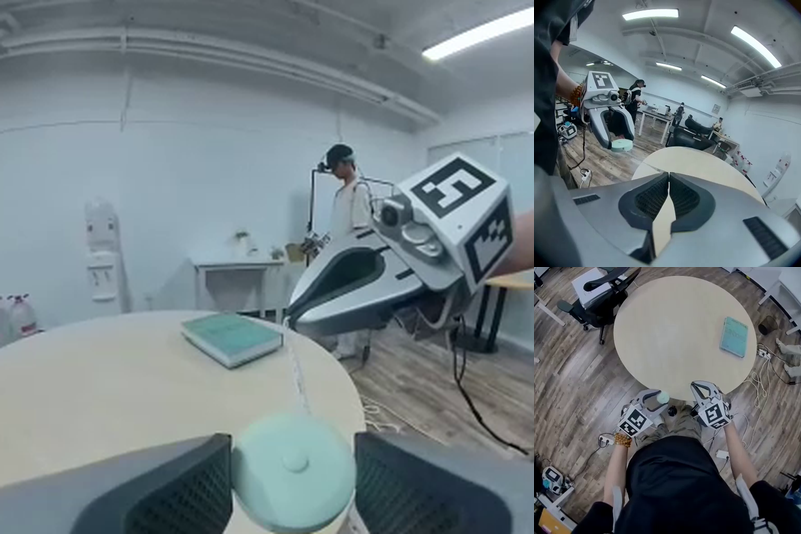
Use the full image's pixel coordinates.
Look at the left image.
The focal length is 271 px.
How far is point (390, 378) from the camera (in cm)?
200.1
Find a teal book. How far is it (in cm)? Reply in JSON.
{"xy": [233, 339], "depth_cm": 65.9}
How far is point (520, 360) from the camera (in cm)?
226.0
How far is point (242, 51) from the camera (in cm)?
196.2
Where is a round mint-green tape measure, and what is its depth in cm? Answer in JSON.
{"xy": [293, 475], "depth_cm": 9.0}
